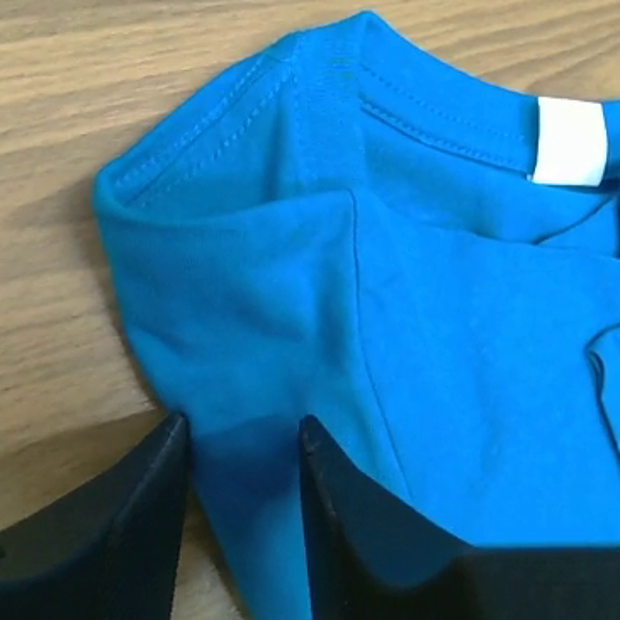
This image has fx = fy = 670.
Q1. Which vertical edge of the picture, left or right, is furthest from the t-shirt located at (559, 366)?
A1. left

Q2. Sideways bump of the white tag located at (571, 158) with the gripper: leading edge is right or left, camera view?
A2. right

